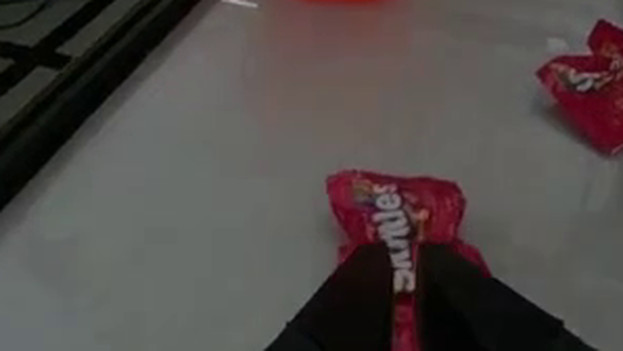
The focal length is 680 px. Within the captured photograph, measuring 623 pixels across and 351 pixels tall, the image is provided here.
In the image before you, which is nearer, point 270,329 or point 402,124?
point 270,329

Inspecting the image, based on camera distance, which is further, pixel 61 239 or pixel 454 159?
pixel 454 159

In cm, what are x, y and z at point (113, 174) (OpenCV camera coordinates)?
(-9.5, -0.1, 33.2)

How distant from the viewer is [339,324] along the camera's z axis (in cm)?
7.5

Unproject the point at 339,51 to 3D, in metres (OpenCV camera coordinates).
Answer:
(0.018, -0.076, 0.414)

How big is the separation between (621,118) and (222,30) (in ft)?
0.794

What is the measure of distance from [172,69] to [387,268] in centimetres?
32.7

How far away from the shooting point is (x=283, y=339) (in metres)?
0.072

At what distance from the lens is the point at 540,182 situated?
0.327m

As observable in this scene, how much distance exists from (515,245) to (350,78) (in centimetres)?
14.6

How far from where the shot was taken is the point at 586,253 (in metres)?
0.292

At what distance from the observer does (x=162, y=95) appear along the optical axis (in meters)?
0.380

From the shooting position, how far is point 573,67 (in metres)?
0.364

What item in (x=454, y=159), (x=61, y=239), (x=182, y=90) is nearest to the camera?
(x=61, y=239)

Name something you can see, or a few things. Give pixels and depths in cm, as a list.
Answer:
- red packet (396, 228): 27.9 cm

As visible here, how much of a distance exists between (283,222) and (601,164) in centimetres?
16.4

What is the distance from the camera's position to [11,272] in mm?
288

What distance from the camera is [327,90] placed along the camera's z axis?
0.382m
